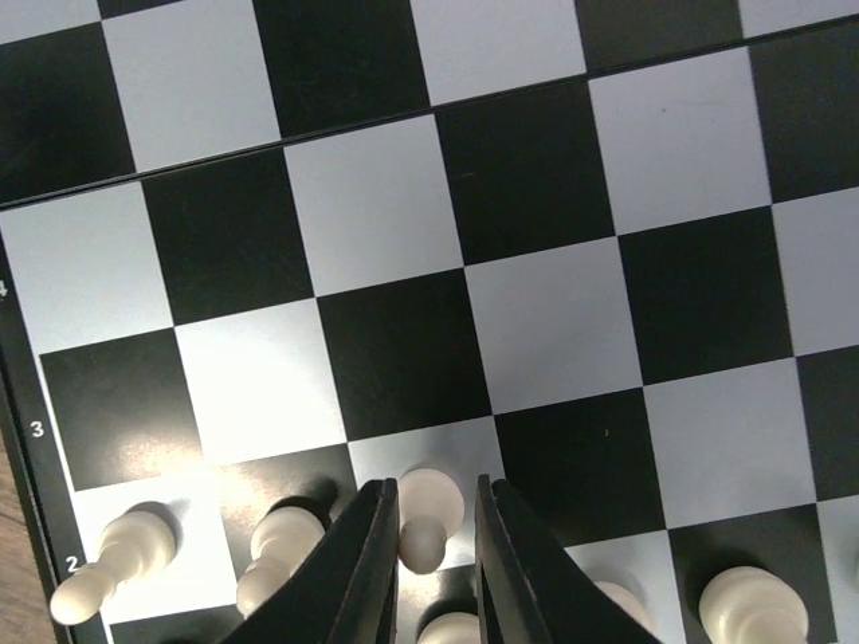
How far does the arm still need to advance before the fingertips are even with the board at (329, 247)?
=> 3.3cm
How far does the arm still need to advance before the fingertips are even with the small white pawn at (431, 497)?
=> 0.6cm
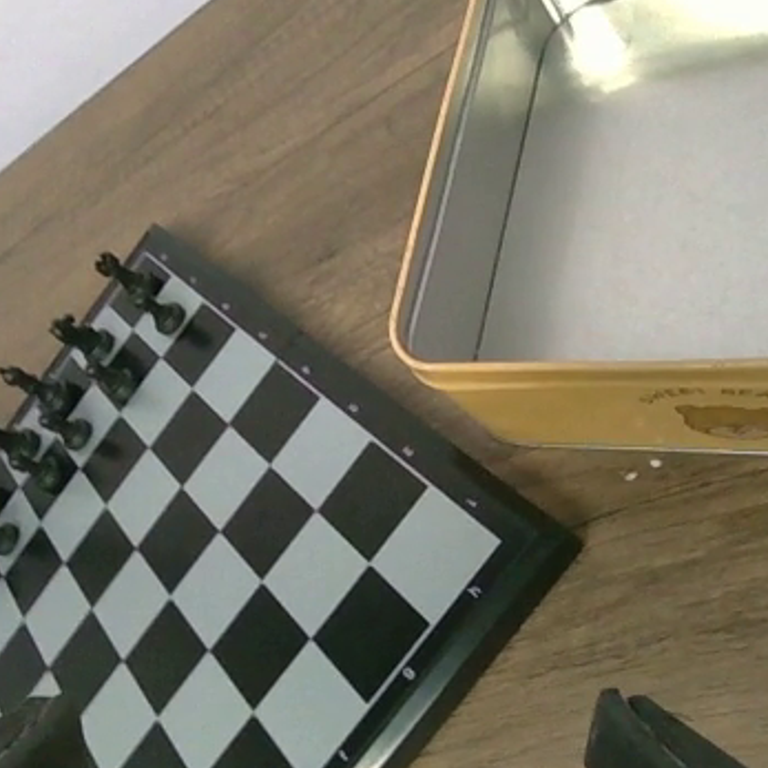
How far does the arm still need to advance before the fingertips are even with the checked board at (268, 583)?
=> 18.1cm
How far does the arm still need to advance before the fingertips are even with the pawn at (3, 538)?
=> 27.1cm
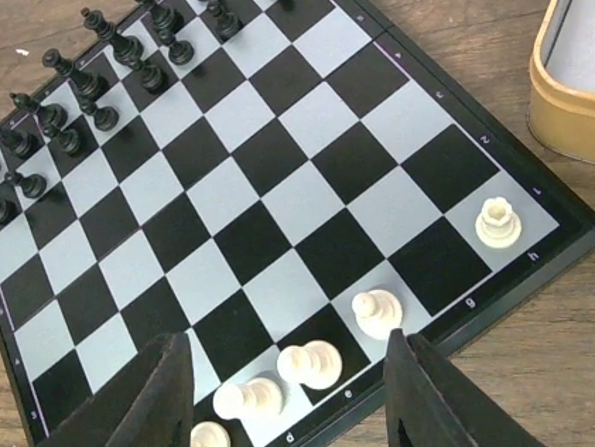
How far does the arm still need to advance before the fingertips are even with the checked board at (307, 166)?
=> 17.9cm
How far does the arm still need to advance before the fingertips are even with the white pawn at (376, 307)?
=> 9.7cm
